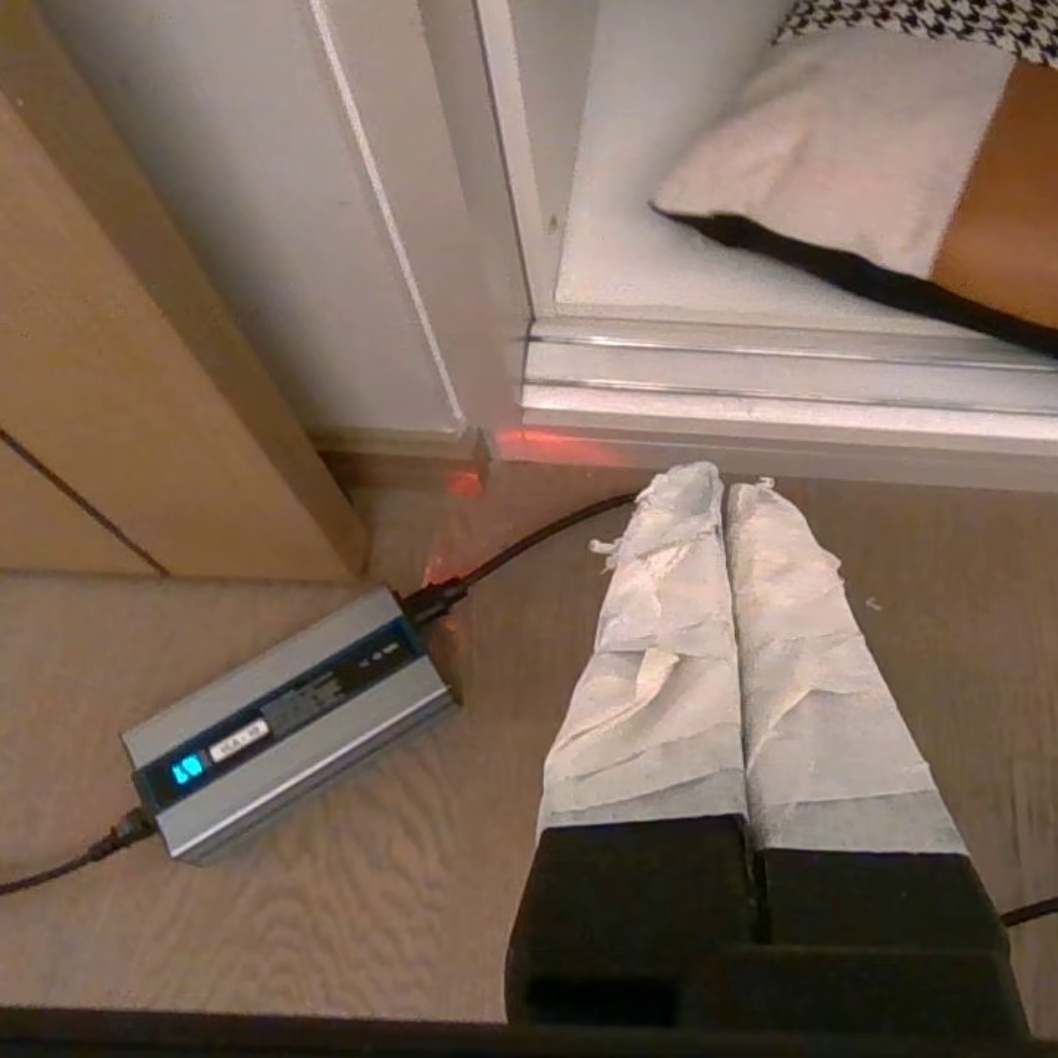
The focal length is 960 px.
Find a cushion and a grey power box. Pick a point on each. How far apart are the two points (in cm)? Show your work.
Cushion: pixel (976, 152), depth ≈ 66.7 cm
Grey power box: pixel (250, 744), depth ≈ 65.7 cm
Difference across the image ≈ 65.3 cm
Depth difference = 66.7 - 65.7 = 1.0 cm
Straight-line distance = √(difference across the image² + depth difference²) = √(65.3² + 1.0²) = 65.3 cm
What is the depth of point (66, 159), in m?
0.368
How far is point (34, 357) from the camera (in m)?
0.481
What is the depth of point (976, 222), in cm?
65.5
